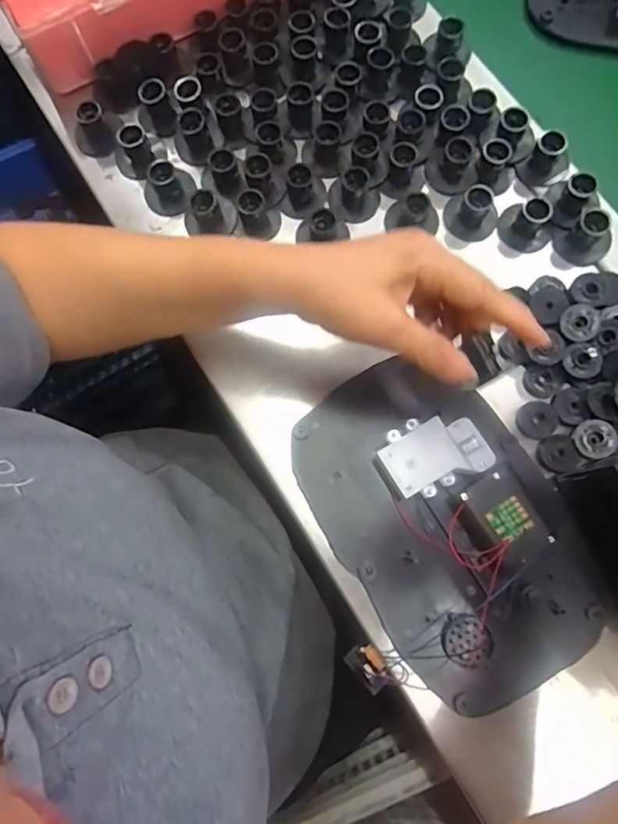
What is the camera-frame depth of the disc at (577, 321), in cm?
37.0
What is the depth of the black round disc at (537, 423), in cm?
36.4
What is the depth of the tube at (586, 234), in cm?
38.9
